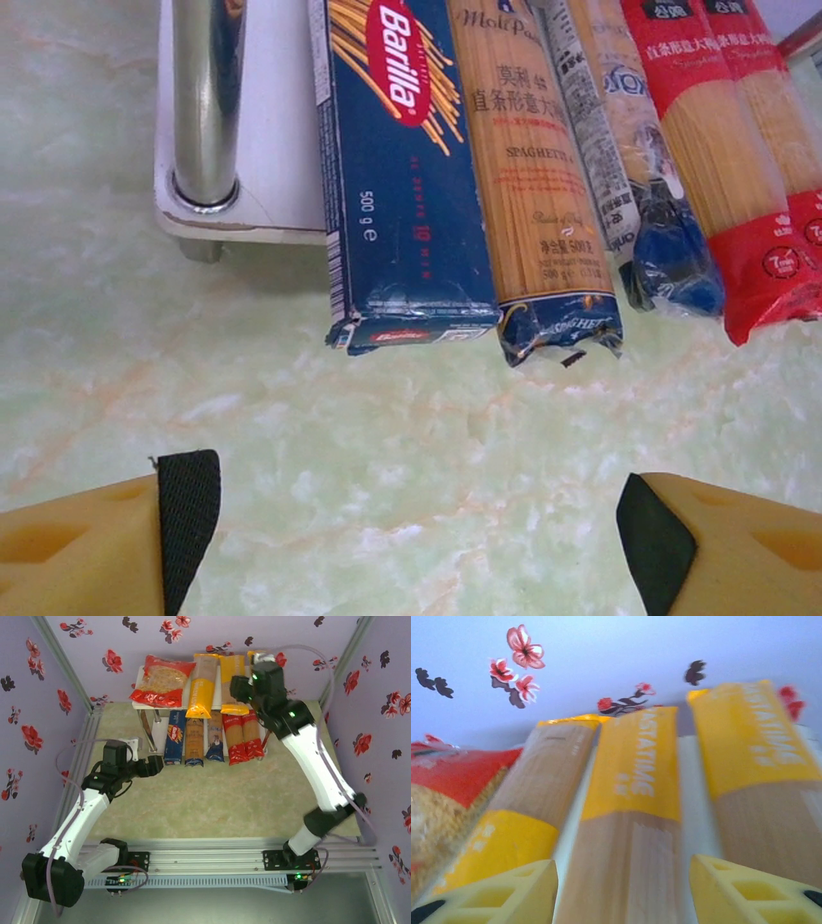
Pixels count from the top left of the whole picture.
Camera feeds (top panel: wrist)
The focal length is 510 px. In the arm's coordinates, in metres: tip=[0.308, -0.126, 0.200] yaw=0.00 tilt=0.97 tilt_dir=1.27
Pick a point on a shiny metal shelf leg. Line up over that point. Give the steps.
Shiny metal shelf leg: at (206, 102)
Going straight down, the gripper lands at: (270, 496)
Offset right in the image: about -0.054 m
Offset up in the image: about 0.114 m
Image right, in the arm's axes = (cos(yaw), sin(yaw)) = (cos(0.00), sin(0.00)) = (1.000, 0.000)
Image up, in the arm's axes = (-sin(yaw), cos(yaw)) = (0.000, 1.000)
Move = offset right * image right + offset up * image up = -0.054 * (1.000, 0.000) + 0.114 * (0.000, 1.000) = (-0.054, 0.114) m
New position = tip + move = (0.308, -0.126) + (-0.054, 0.114) = (0.254, -0.012) m
Distance to move = sqrt((-0.054)^2 + 0.114^2) = 0.126 m
Already lined up (within 0.02 m)? 0.126 >= 0.02, so no
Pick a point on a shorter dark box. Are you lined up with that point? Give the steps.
Shorter dark box: at (408, 218)
Going straight down, the gripper lands at: (270, 496)
Offset right in the image: about 0.029 m
Offset up in the image: about 0.109 m
Image right, in the arm's axes = (cos(yaw), sin(yaw)) = (cos(0.00), sin(0.00)) = (1.000, 0.000)
Image up, in the arm's axes = (-sin(yaw), cos(yaw)) = (0.000, 1.000)
Move = offset right * image right + offset up * image up = 0.029 * (1.000, 0.000) + 0.109 * (0.000, 1.000) = (0.029, 0.109) m
New position = tip + move = (0.308, -0.126) + (0.029, 0.109) = (0.337, -0.017) m
Distance to move = sqrt(0.029^2 + 0.109^2) = 0.113 m
Lined up (within 0.02 m)? 0.113 >= 0.02, so no
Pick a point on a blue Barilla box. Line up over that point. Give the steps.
Blue Barilla box: at (399, 167)
Going straight down, the gripper lands at: (270, 496)
Offset right in the image: about 0.024 m
Offset up in the image: about 0.134 m
Image right, in the arm's axes = (cos(yaw), sin(yaw)) = (cos(0.00), sin(0.00)) = (1.000, 0.000)
Image up, in the arm's axes = (-sin(yaw), cos(yaw)) = (0.000, 1.000)
Move = offset right * image right + offset up * image up = 0.024 * (1.000, 0.000) + 0.134 * (0.000, 1.000) = (0.024, 0.134) m
New position = tip + move = (0.308, -0.126) + (0.024, 0.134) = (0.332, 0.008) m
Distance to move = sqrt(0.024^2 + 0.134^2) = 0.136 m
Already lined up (within 0.02 m)? 0.136 >= 0.02, so no
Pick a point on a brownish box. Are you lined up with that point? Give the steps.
Brownish box: at (527, 167)
Going straight down, the gripper lands at: (270, 496)
Offset right in the image: about 0.101 m
Offset up in the image: about 0.166 m
Image right, in the arm's axes = (cos(yaw), sin(yaw)) = (cos(0.00), sin(0.00)) = (1.000, 0.000)
Image up, in the arm's axes = (-sin(yaw), cos(yaw)) = (0.000, 1.000)
Move = offset right * image right + offset up * image up = 0.101 * (1.000, 0.000) + 0.166 * (0.000, 1.000) = (0.101, 0.166) m
New position = tip + move = (0.308, -0.126) + (0.101, 0.166) = (0.409, 0.040) m
Distance to move = sqrt(0.101^2 + 0.166^2) = 0.194 m
Lined up (within 0.02 m)? 0.194 >= 0.02, so no
